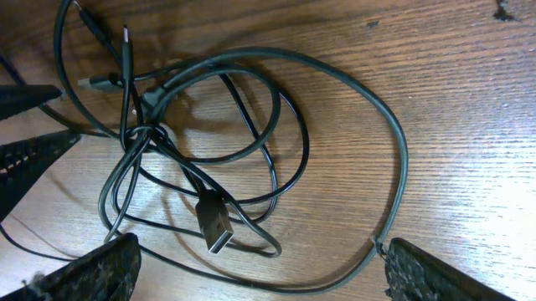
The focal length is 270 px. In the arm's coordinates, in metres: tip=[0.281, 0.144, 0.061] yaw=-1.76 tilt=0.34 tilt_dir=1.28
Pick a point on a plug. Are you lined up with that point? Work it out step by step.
Plug: pixel (211, 210)
Where the gripper would land: (306, 167)
Error right in the image: about -0.052 m
Error up in the image: about -0.028 m
Image right, in the arm's axes = (cos(yaw), sin(yaw)) = (cos(-1.76), sin(-1.76)) = (-0.188, -0.982)
Image up, in the arm's axes = (-sin(yaw), cos(yaw)) = (0.982, -0.188)
Move = error right * image right + error up * image up = -0.052 * (-0.188, -0.982) + (-0.028) * (0.982, -0.188) = (-0.018, 0.056) m
Target = tip + move = (0.281, 0.144) + (-0.018, 0.056) = (0.263, 0.200) m
Length of the move = sqrt((-0.018)^2 + 0.056^2) = 0.059 m
Lined up (within 0.02 m)? 0.059 >= 0.02, so no
